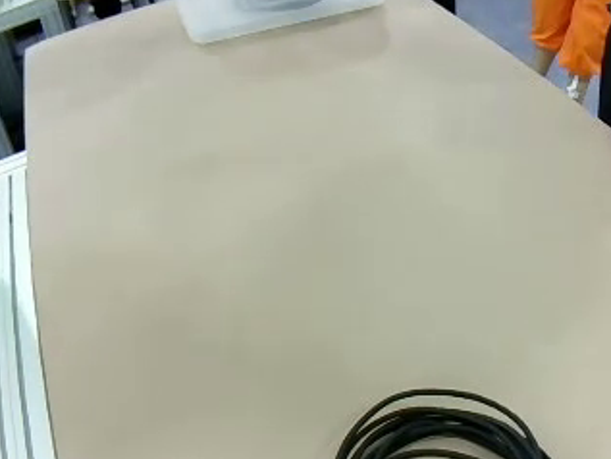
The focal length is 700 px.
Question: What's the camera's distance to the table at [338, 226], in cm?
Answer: Close to 61.5 cm.

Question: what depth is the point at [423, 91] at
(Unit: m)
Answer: Maybe 0.783 m.

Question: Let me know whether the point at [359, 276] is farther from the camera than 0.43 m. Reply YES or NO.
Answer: YES

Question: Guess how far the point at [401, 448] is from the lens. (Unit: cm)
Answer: Close to 43.1 cm.

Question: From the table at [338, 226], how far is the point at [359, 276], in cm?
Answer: Straight line: 6.8 cm.

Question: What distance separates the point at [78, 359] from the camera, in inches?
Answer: 21.0 in or so.

